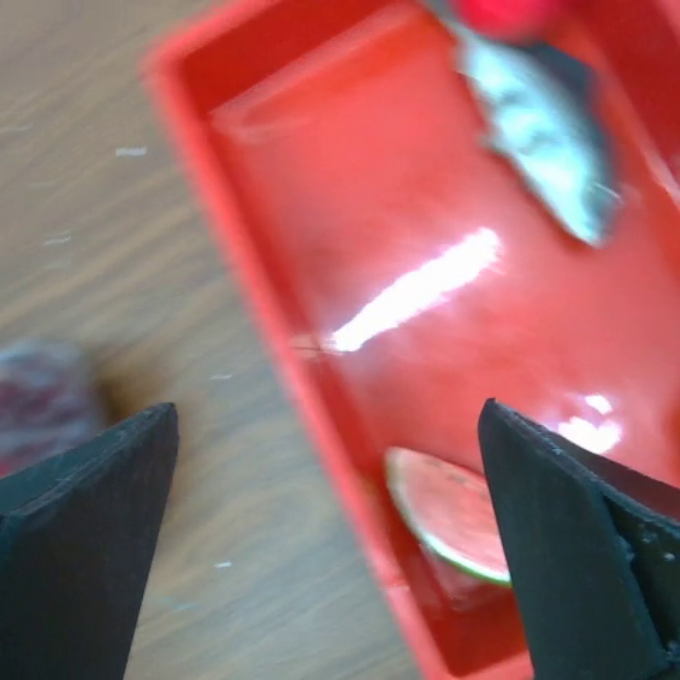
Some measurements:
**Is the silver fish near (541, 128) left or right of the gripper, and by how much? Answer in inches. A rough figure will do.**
Measured left/right from the fingertips, the silver fish near (541, 128) sits 5 in right.

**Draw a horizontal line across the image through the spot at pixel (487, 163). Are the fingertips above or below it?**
In the image, the fingertips are below the spot at pixel (487, 163).

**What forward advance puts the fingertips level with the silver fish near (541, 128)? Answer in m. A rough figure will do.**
Moving straight along its axis, the tool tip reaches the level of the silver fish near (541, 128) after 0.24 m.

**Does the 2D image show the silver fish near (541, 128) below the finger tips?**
No.

